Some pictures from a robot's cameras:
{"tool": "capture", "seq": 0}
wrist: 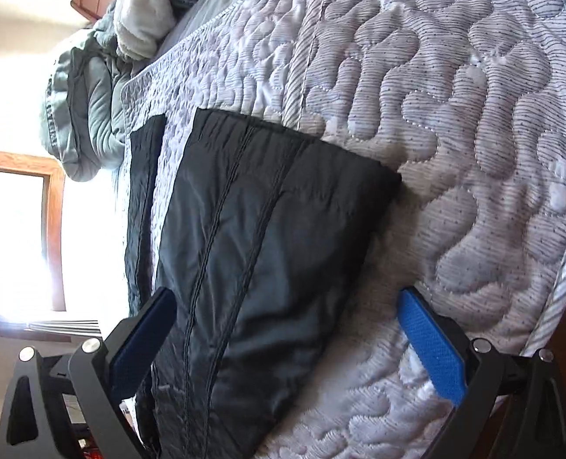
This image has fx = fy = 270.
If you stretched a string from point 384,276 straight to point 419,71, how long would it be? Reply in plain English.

A straight line from point 384,276 to point 419,71 would be 9.0 cm long.

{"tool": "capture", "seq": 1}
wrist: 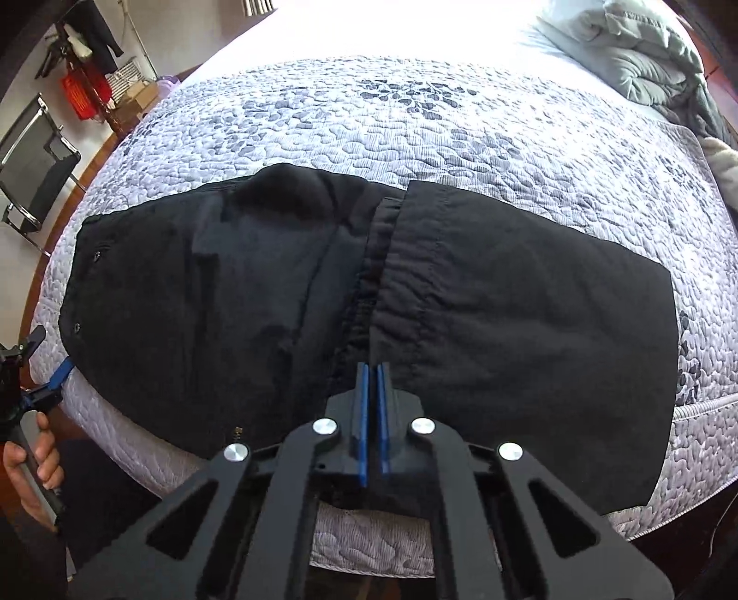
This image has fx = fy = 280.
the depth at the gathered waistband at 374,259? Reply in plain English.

Seen from the camera, the gathered waistband at 374,259 lies at a depth of 15.7 cm.

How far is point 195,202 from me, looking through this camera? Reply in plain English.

Relative to the camera, point 195,202 sits at a depth of 20.6 cm.

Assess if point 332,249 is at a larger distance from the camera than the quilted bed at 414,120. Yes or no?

no

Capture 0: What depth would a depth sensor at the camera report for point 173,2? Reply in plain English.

The estimated depth of point 173,2 from the camera is 37.2 cm.

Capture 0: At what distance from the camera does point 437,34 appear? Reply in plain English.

The distance from the camera to point 437,34 is 7.8 cm.

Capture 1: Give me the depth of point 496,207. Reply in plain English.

The distance between the lens and point 496,207 is 15.9 cm.

